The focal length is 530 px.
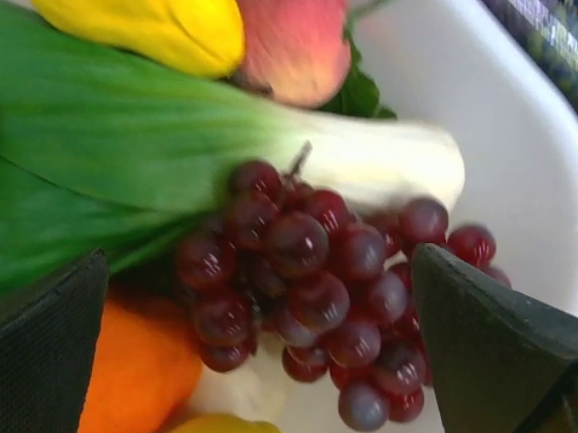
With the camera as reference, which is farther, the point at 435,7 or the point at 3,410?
the point at 435,7

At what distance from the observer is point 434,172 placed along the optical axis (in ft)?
0.784

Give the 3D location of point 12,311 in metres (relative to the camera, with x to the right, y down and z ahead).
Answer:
(-0.051, 0.018, 0.095)

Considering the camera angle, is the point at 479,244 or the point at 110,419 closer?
the point at 110,419

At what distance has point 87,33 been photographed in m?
0.187

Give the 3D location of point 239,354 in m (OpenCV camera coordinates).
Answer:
(-0.019, 0.051, 0.194)

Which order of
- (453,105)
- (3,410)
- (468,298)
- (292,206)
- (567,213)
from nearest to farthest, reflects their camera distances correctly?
(3,410) → (468,298) → (292,206) → (567,213) → (453,105)

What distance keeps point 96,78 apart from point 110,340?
3.79 inches

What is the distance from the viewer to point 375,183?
9.11 inches

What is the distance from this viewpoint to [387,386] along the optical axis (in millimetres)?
197

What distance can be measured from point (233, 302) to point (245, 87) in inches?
3.65

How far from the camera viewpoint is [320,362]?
0.209 m

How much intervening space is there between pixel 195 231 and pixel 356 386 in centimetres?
8.4

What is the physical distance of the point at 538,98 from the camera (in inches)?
8.58

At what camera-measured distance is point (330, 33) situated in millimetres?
216

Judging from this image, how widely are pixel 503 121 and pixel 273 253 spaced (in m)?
0.129

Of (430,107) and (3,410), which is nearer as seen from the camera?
(3,410)

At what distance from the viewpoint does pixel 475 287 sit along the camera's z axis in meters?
0.111

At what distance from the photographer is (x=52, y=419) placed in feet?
0.351

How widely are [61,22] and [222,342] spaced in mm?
130

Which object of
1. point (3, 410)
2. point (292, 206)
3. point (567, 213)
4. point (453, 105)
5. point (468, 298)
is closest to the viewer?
point (3, 410)

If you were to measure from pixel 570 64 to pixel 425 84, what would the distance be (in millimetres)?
152

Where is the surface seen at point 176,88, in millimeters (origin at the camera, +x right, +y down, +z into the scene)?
(-44, -50, 199)
